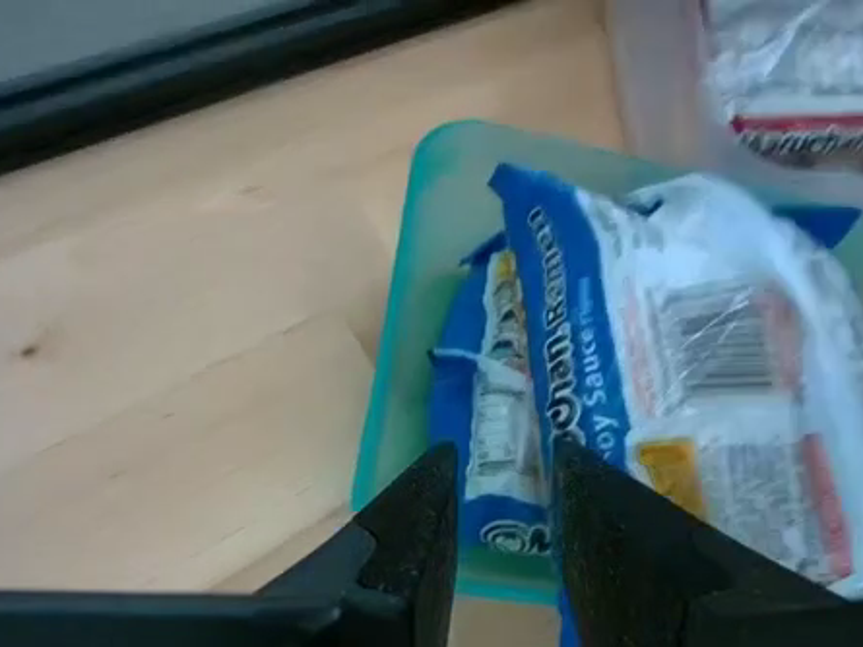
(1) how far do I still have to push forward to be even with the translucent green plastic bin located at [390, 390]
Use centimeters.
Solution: Estimated 9.3 cm.
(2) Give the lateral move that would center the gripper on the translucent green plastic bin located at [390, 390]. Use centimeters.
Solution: That's 2.8 cm to the left.
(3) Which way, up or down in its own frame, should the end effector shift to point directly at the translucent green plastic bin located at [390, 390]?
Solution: Go down.
